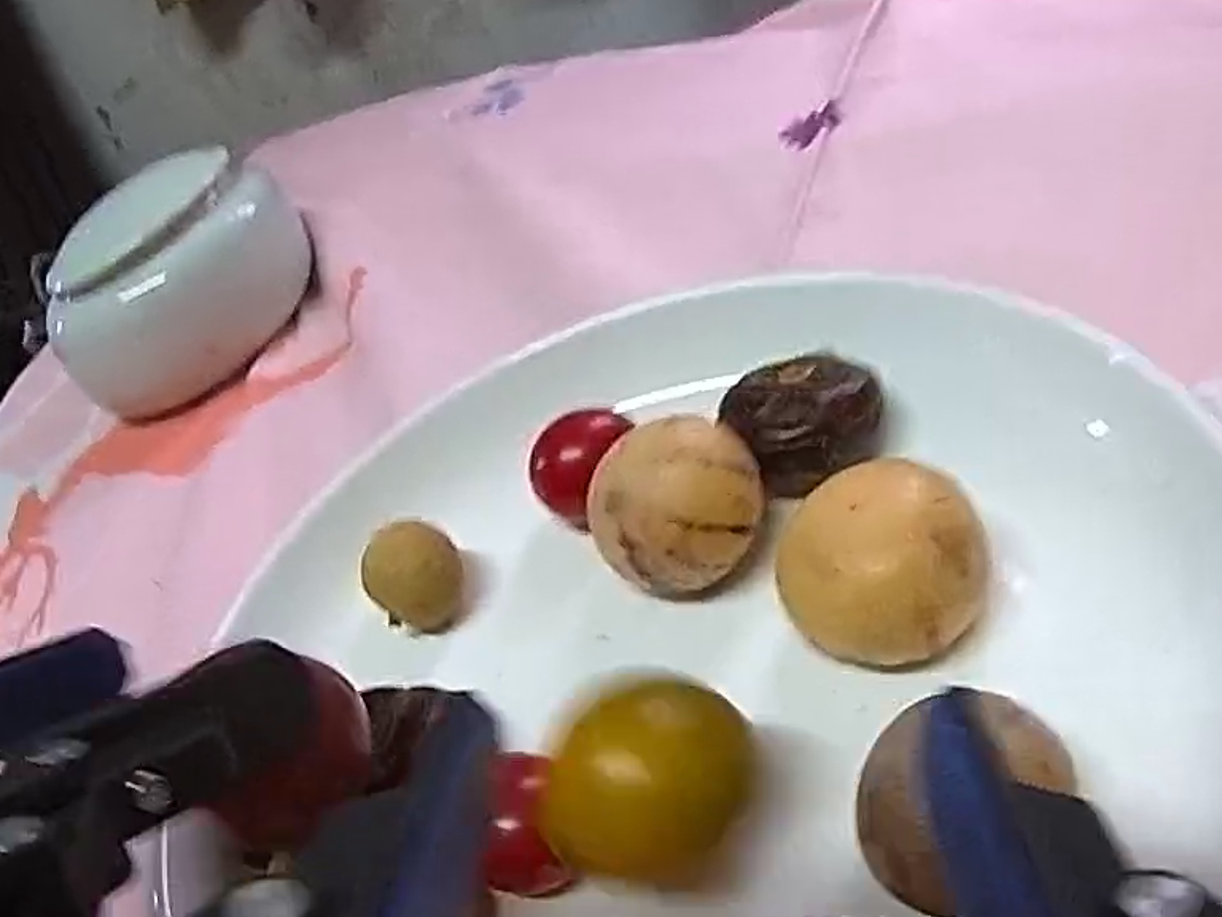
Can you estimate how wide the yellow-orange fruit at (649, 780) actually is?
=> 3.7 centimetres
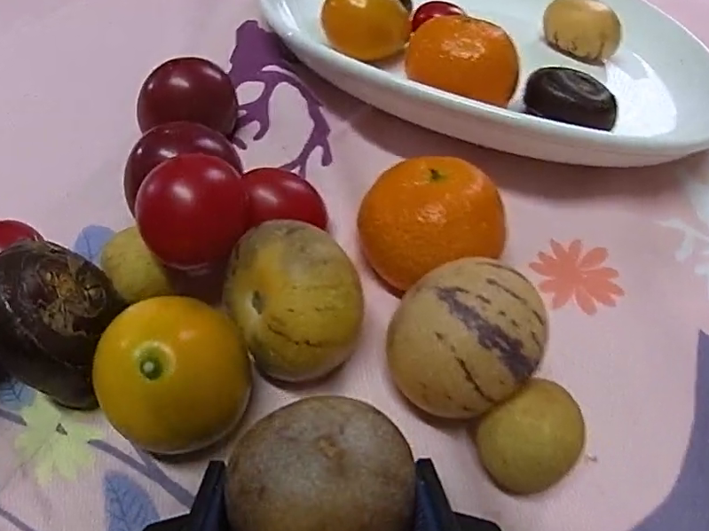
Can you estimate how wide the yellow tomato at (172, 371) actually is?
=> 3.8 centimetres
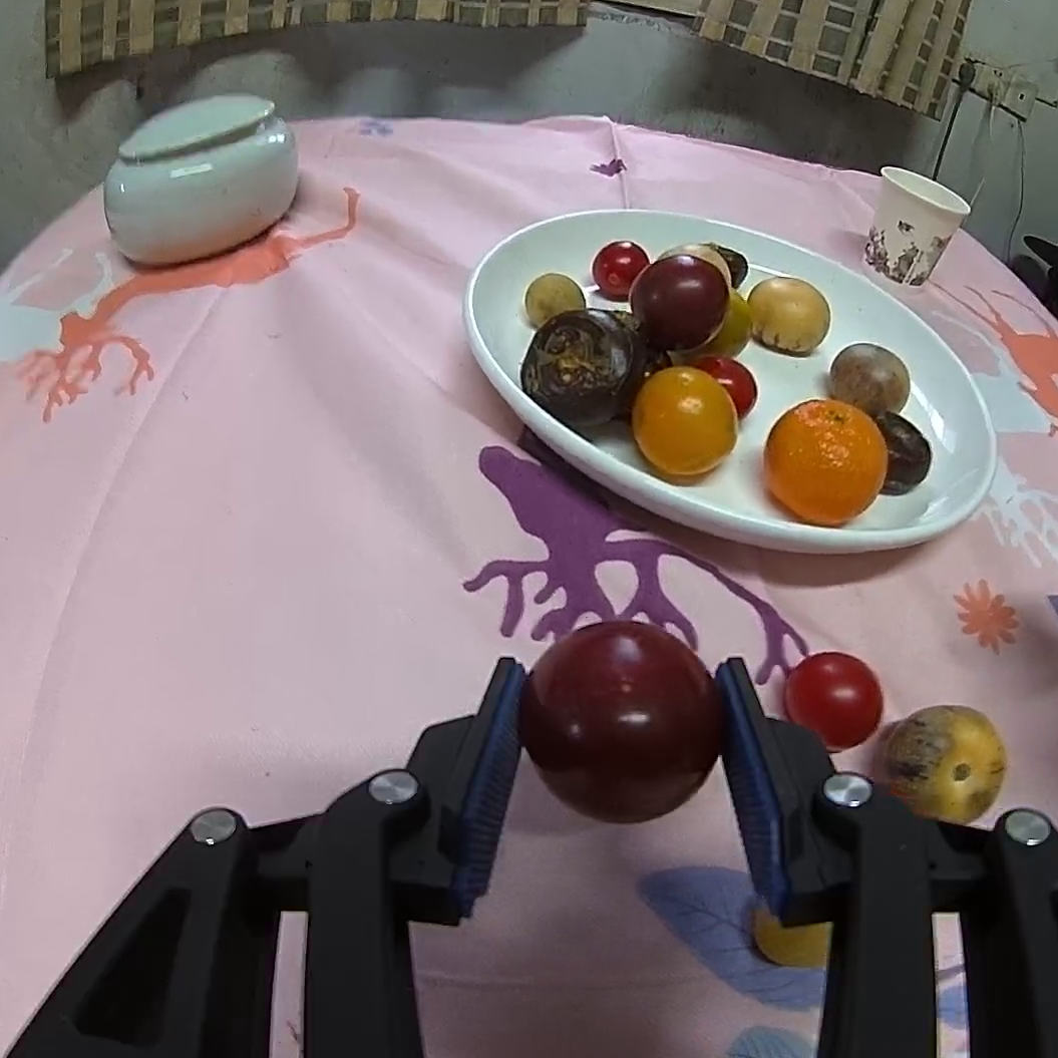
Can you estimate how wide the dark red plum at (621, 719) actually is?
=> 3.5 centimetres
